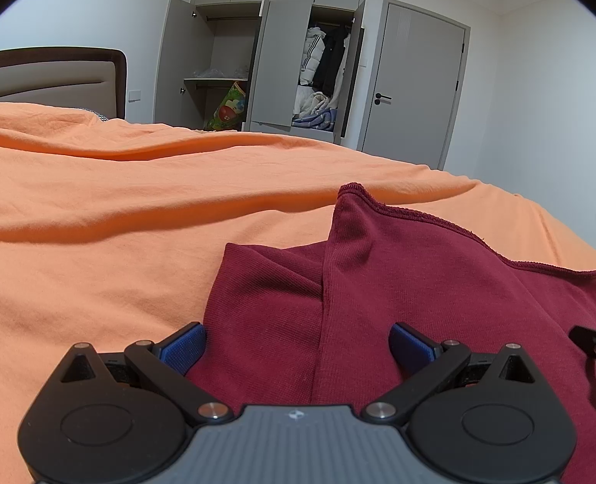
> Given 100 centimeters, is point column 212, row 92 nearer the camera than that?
no
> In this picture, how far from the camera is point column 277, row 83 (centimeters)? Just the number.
238.6
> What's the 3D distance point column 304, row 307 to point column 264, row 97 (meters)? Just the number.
2.730
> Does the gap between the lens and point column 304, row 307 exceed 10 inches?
no
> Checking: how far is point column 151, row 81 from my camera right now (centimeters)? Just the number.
204.9
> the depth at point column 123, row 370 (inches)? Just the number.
3.0
